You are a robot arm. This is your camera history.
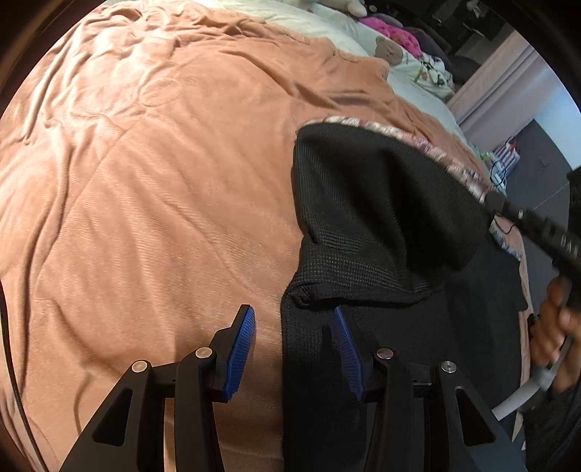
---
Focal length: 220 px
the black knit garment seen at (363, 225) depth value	17.1cm
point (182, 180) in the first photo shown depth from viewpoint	15.6cm
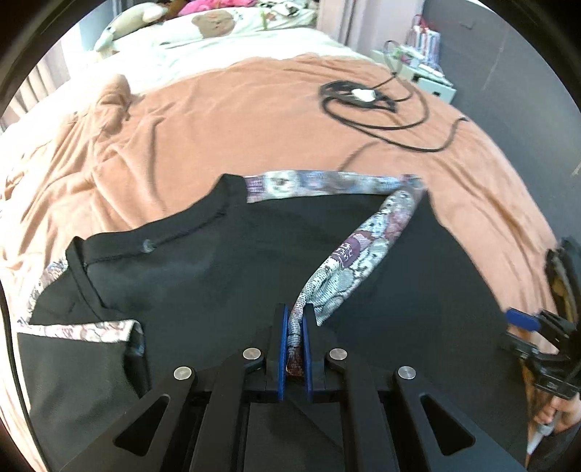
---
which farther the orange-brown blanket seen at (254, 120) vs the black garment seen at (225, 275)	the orange-brown blanket
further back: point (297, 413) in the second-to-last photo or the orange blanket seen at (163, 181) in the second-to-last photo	the orange blanket seen at (163, 181) in the second-to-last photo
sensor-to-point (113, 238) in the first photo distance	11.7cm
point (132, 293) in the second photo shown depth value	14.3cm
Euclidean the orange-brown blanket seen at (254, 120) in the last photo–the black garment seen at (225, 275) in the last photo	18.5cm
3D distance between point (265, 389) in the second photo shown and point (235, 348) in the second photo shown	8.0cm
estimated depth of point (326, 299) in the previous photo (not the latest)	14.7cm
